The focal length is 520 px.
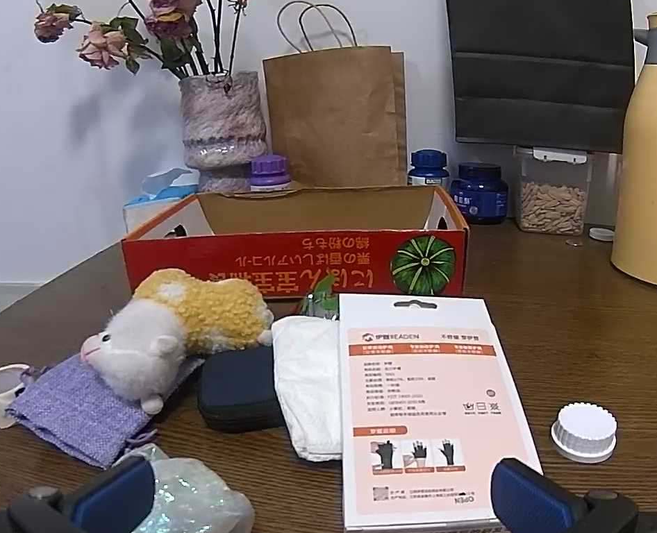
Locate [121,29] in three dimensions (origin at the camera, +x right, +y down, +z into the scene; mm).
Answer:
(-303, -365, 673)

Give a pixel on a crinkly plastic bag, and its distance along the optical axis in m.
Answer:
[191,519], 0.172 m

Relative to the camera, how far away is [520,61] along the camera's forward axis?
62.6 cm

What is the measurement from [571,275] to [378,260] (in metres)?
0.244

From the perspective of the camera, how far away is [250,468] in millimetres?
267

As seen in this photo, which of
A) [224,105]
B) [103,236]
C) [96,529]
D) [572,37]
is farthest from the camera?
[103,236]

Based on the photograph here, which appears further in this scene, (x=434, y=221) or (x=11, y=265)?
(x=11, y=265)

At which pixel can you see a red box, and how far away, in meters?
(295, 255), 0.466 meters

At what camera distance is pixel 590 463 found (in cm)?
25.0

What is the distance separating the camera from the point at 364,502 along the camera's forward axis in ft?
0.672

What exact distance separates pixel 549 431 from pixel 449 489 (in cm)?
11.0

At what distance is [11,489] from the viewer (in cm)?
24.5

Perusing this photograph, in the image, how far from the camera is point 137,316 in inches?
12.53

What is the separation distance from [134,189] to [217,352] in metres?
0.713

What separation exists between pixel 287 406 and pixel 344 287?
209 millimetres

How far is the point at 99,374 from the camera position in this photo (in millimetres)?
295

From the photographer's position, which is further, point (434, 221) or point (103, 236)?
point (103, 236)

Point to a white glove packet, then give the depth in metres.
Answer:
[427,415], 0.244 metres

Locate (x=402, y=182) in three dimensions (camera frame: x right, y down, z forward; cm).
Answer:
(11.2, -13.0, 77.9)

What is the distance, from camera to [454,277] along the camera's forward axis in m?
0.462
